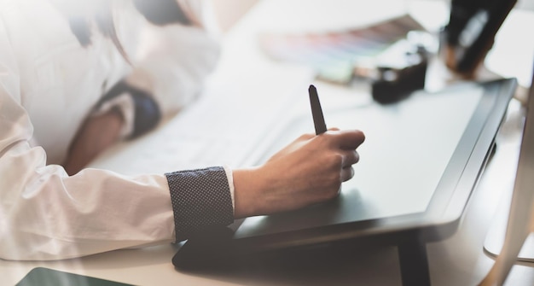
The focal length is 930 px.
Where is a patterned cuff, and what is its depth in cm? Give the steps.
Position in the image: (200, 200)
Opposite edges: (187, 238), (209, 167)
Size in the image = sqrt((209 - 187)**2 + (238 - 167)**2) = 74 px
Real size ~ 8.8 cm
Distance from the camera = focal length * real size / size in the image = 930 * 8.8 / 74 = 110.6 cm
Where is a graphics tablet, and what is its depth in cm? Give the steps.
Position in the image: (396, 171)
Opposite edges: (237, 250), (516, 84)
Size in the image = sqrt((516 - 237)**2 + (250 - 84)**2) = 325 px
Real size ~ 39.3 cm
Distance from the camera = focal length * real size / size in the image = 930 * 39.3 / 325 = 112.5 cm
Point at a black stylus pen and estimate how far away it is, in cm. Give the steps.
Position in the image: (316, 111)
Opposite edges: (310, 84), (321, 133)
Size in the image = sqrt((321 - 310)**2 + (133 - 84)**2) = 50 px
Real size ~ 6.0 cm
Distance from the camera = focal length * real size / size in the image = 930 * 6.0 / 50 = 111.6 cm
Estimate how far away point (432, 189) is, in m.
1.07
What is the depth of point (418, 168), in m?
1.14
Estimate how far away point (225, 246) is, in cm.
108.4
